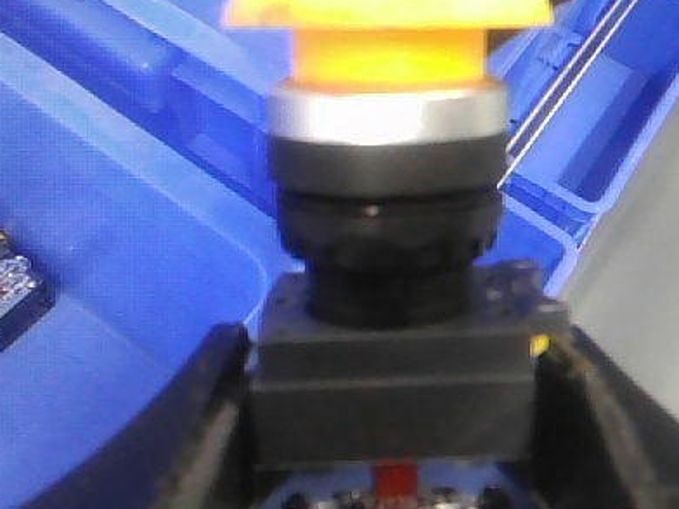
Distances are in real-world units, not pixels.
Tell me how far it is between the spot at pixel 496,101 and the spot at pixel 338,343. I'd say 1.3 inches.
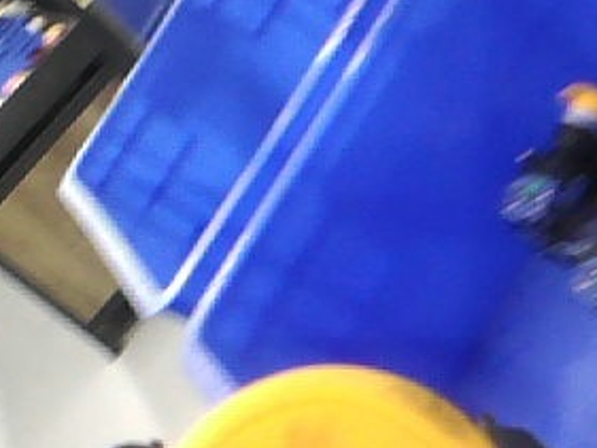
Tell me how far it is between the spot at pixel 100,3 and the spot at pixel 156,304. I'd say 18.5 inches.
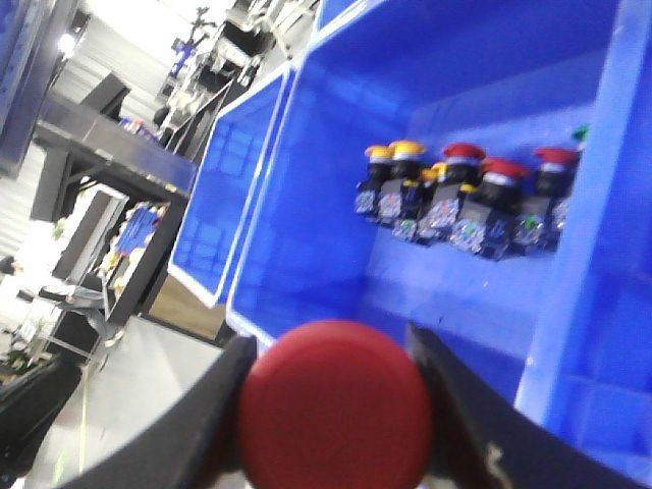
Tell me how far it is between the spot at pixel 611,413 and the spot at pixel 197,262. I'd say 34.8 inches.
